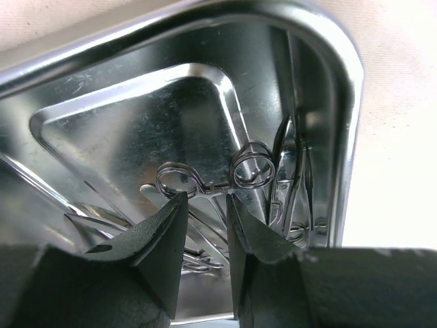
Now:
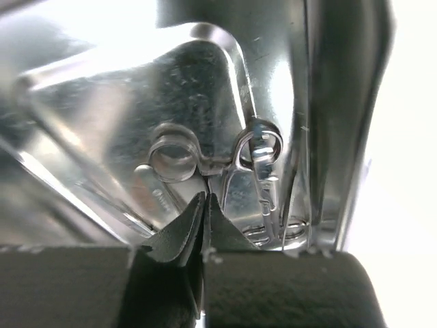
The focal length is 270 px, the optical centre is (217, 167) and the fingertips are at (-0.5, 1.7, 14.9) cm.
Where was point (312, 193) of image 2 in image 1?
[308, 203]
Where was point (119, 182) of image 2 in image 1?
[127, 199]
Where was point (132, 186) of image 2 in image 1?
[139, 202]
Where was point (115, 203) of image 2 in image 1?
[126, 217]
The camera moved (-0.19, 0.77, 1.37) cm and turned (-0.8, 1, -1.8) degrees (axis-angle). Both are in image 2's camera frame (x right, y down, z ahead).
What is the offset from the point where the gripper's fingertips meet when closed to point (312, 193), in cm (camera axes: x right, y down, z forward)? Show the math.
Same point in image 1: (308, 203)
Lens distortion: small
With the camera's turn undone = (308, 203) rotated by (0.8, -1, 1.8) degrees = (302, 202)
Shift in x = 302 − 312 = -10 px
Pixels from centre = 302 − 217 = 85 px
Depth = (focal length × move right − pixels from centre × move ahead) / shift = (270 × (-0.19) − 85 × 1.37) / (-10) = (-51.3 − 116.45) / (-10) = -167.75 / (-10) = 16.8 cm
Right of the camera = (x − centre x) × depth / focal length = (312 − 217) × 16.8 / 270 = 5.9 cm
Down from the camera = (y − centre y) × depth / focal length = (193 − 167) × 16.8 / 270 = 1.6 cm
Offset = (right, down, depth) − fingertips = (5.9, 1.6, 16.8) − (-0.5, 1.7, 14.9) = (6.4, -0.1, 1.9) cm
Is that point where the fingertips would close? no
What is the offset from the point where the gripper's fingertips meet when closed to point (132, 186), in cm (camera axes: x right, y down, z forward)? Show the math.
Same point in image 1: (139, 202)
Lens distortion: small, but the shift is too small to rely on once the turn is undone
Depth ≈ 15.4 cm
Right of the camera = (x − centre x) × depth / focal length = (132 − 217) × 15.4 / 270 = -4.8 cm
Down from the camera = (y − centre y) × depth / focal length = (186 − 167) × 15.4 / 270 = 1.1 cm
Offset = (right, down, depth) − fingertips = (-4.8, 1.1, 15.4) − (-0.5, 1.7, 14.9) = (-4.3, -0.6, 0.5) cm
Is that point where the fingertips would close? maybe
